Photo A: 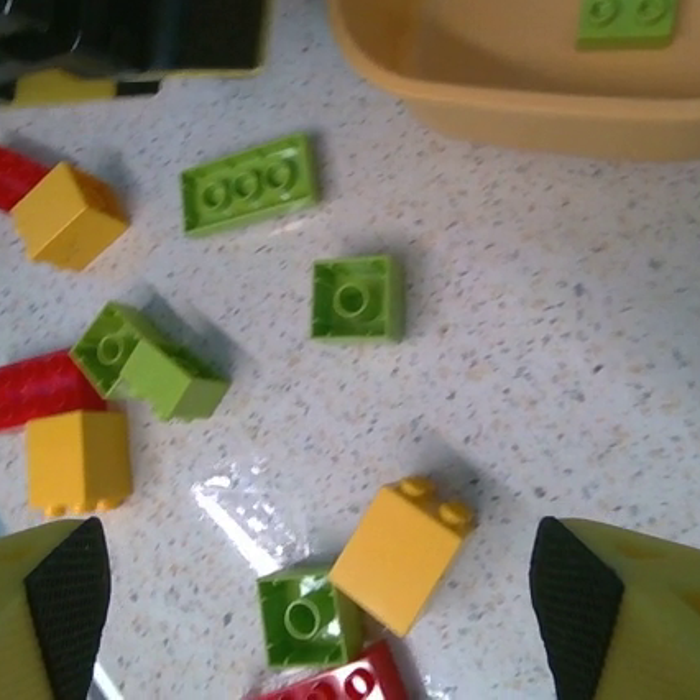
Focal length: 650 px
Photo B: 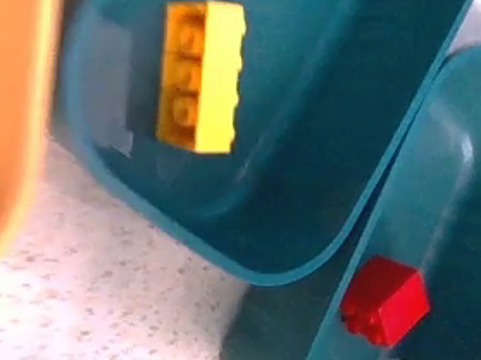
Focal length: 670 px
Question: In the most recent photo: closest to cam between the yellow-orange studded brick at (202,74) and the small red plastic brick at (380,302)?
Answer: The yellow-orange studded brick

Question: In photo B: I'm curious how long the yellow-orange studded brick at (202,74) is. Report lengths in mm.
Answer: 65 mm

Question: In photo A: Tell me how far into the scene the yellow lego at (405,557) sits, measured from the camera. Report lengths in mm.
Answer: 211 mm

